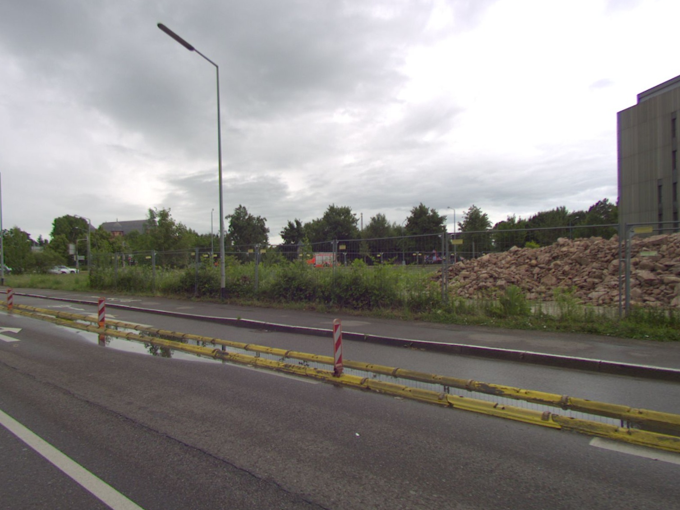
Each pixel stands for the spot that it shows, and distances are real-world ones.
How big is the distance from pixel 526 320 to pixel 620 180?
3028 inches

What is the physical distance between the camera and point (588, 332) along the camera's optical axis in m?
8.73

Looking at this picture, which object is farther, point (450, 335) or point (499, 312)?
point (499, 312)

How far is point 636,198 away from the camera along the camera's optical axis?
7113 centimetres

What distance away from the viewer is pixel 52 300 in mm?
19561

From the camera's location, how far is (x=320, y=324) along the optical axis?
10656 millimetres

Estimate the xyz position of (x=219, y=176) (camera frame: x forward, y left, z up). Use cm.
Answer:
(1563, 428, 271)

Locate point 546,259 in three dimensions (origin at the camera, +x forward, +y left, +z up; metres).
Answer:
(18.57, -8.12, -0.19)

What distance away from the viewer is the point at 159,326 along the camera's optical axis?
37.4 ft

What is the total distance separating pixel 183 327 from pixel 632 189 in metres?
78.4

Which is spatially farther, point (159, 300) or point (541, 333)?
point (159, 300)

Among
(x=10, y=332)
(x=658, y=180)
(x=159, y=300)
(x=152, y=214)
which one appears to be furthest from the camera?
(x=658, y=180)

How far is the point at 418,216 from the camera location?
245 feet

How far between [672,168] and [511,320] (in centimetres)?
7040

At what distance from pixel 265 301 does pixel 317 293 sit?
2.21m

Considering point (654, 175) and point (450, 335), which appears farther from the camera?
point (654, 175)

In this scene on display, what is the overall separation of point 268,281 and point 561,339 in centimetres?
1071

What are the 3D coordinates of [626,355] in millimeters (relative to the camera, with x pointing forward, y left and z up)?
(7001, -4202, -1434)

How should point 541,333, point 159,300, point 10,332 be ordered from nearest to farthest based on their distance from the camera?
point 541,333, point 10,332, point 159,300

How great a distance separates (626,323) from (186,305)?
12.9m

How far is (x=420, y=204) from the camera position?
74.8 m

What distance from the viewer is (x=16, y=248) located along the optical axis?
52560 mm

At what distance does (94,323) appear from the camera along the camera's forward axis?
11.7 meters
